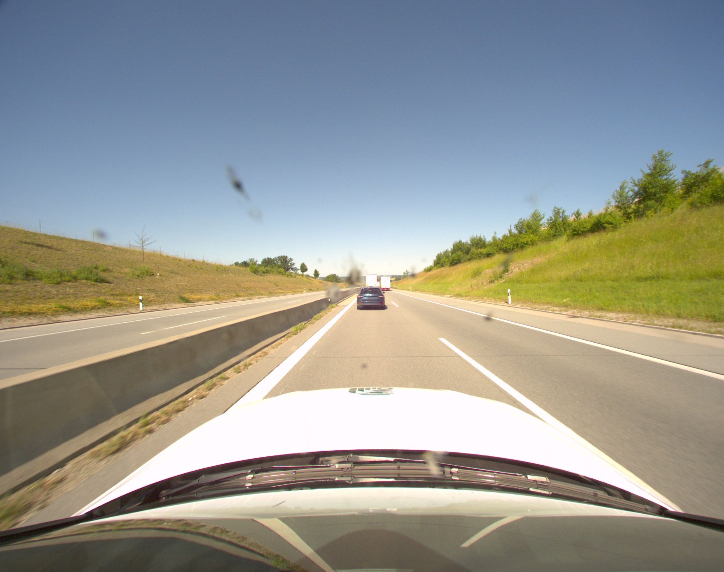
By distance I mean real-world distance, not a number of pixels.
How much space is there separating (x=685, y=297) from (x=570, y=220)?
2658cm

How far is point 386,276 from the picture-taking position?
7476 cm

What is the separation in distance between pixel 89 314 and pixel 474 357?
22094 millimetres

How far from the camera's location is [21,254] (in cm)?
2103

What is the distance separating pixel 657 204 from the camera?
80.9ft

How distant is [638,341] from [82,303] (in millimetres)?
27854

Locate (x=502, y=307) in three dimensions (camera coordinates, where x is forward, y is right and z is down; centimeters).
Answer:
(1809, 906, 153)

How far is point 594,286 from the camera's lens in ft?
51.8

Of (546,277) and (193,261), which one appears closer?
(546,277)

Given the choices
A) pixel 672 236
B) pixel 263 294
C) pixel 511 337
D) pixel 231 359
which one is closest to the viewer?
pixel 231 359

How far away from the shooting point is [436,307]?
60.3 ft

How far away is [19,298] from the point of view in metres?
15.6

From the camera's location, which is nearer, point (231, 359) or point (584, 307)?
point (231, 359)

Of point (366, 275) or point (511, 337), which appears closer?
point (511, 337)

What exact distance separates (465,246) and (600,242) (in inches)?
1908

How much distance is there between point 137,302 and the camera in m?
21.7

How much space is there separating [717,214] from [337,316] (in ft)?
69.3

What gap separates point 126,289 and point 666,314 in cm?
3404

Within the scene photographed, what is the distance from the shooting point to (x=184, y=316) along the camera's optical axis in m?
15.7

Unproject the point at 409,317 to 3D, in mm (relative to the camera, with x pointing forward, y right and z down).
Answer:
(12752, 2004, 1530)

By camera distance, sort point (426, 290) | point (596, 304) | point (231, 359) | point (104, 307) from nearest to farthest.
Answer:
1. point (231, 359)
2. point (596, 304)
3. point (104, 307)
4. point (426, 290)

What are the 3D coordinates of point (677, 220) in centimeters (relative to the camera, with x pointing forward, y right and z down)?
(1662, 1903, -387)

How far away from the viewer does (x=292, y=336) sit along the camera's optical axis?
323 inches
